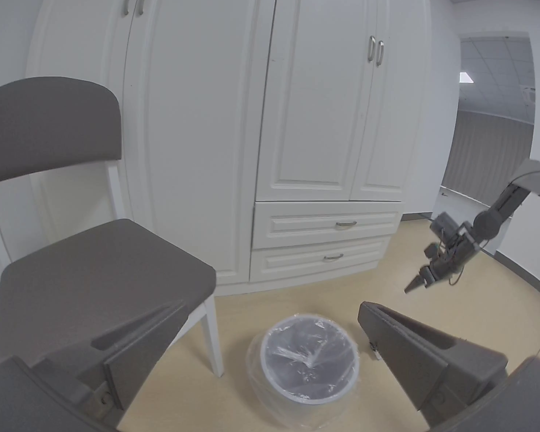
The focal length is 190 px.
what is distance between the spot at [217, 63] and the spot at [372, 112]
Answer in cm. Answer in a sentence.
Measured in 3D, the distance from the spot at [217, 63] to the spot at [372, 112] is 57.0cm.
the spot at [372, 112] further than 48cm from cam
yes
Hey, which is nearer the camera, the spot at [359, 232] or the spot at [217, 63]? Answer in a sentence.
For the spot at [359, 232] versus the spot at [217, 63], closer to the camera is the spot at [217, 63].
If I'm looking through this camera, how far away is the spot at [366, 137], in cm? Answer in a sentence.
From where the picture was taken, the spot at [366, 137] is about 65.1cm away.
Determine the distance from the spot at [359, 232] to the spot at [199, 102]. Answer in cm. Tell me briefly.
Straight-line distance, the spot at [359, 232] to the spot at [199, 102]: 81.2cm.
